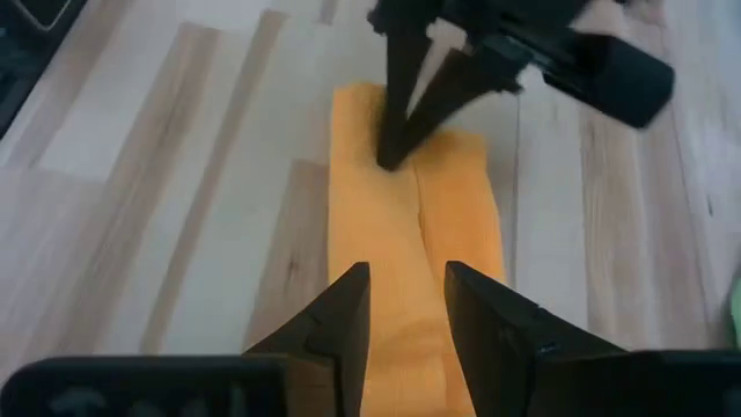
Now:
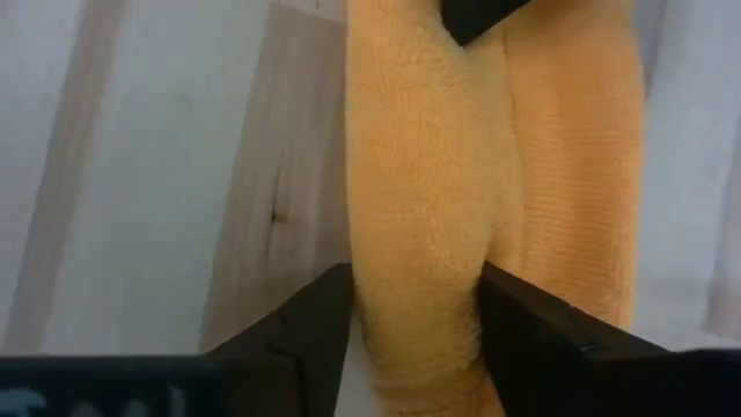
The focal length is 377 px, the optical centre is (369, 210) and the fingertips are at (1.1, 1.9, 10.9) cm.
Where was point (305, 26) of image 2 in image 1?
[308, 169]
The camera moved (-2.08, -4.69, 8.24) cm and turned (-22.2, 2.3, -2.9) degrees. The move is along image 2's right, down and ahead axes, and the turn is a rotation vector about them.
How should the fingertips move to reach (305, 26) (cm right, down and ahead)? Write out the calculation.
Match in image 1: (308, 169)
Lens distortion: small, but the parallax is too slight for a reliable depth
Estimated depth ≈ 9.7 cm
Right of the camera = (x - centre x) * depth / focal length = (305 - 369) * 9.7 / 377 = -1.6 cm
Down from the camera = (y - centre y) * depth / focal length = (26 - 210) * 9.7 / 377 = -4.7 cm
Offset = (right, down, depth) - fingertips = (-1.6, -4.7, 9.7) - (1.1, 1.9, 10.9) = (-2.7, -6.6, -1.2) cm
Between the fingers? no
